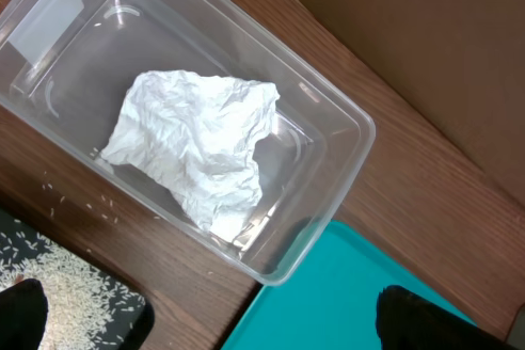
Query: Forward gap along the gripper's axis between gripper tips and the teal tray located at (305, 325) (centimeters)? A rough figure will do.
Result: Approx. 22 centimeters
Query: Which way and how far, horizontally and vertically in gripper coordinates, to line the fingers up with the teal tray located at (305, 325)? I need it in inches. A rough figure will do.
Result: 4 inches right; 11 inches down
